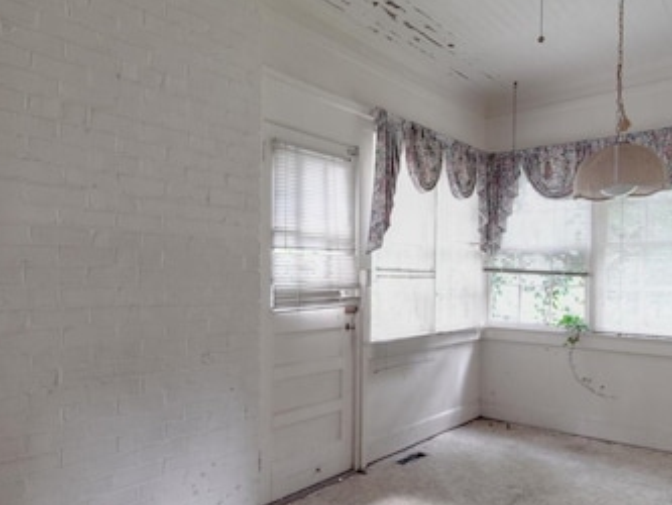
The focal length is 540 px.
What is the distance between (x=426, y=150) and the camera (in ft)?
14.1

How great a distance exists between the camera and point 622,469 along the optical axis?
401 centimetres

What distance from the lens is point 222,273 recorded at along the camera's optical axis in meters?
2.55

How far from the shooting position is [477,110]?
5251 millimetres

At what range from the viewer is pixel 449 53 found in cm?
415

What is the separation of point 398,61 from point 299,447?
9.02ft

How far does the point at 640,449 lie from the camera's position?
4495mm

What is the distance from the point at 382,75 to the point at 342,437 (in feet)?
8.29

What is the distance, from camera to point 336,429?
3549mm

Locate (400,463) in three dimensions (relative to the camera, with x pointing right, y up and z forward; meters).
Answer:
(0.43, -1.50, 3.88)

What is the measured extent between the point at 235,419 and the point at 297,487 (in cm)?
91

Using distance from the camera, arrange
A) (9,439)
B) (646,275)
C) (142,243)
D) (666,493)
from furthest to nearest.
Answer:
(646,275)
(666,493)
(142,243)
(9,439)

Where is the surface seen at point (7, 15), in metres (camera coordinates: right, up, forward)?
(-1.15, 0.83, 1.78)

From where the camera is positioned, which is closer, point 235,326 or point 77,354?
point 77,354

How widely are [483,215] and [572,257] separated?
0.80 m

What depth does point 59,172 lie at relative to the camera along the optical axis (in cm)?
191

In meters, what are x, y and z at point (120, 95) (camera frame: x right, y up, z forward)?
(-0.89, 0.63, 2.13)

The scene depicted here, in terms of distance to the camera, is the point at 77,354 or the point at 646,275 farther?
the point at 646,275

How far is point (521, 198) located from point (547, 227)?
34 cm

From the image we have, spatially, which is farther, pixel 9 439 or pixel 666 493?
pixel 666 493

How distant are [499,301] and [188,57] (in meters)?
3.79

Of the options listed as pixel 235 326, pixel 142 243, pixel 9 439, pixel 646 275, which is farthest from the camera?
pixel 646 275

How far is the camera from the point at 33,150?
6.01ft
